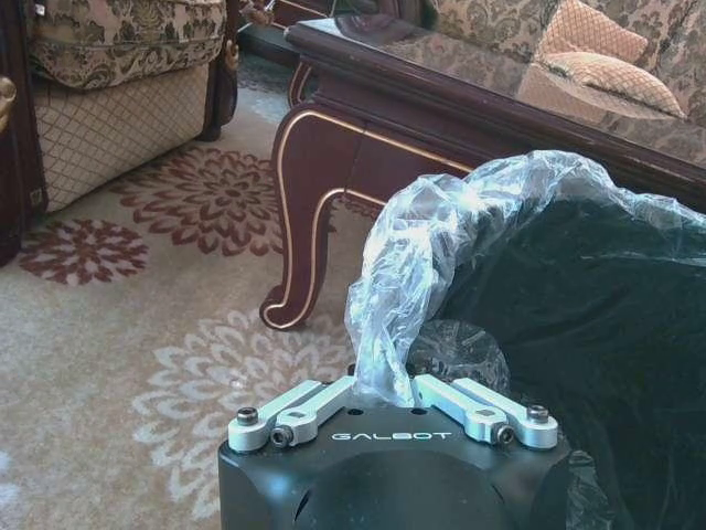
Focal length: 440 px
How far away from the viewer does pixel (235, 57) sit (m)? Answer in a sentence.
The camera sees pixel (235, 57) at a depth of 1.333 m.

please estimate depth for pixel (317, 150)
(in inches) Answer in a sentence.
From the viewpoint of this photo, pixel (317, 150) is 24.7 in away.

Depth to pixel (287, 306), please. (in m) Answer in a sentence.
In this image, the depth of pixel (287, 306) is roughly 0.796 m.

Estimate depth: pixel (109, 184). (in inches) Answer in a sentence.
Pixel (109, 184) sits 41.2 in from the camera.

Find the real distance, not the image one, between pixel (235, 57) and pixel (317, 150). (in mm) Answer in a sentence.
The direct distance between pixel (235, 57) and pixel (317, 150) works out to 910 mm.

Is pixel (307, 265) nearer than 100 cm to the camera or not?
Yes.

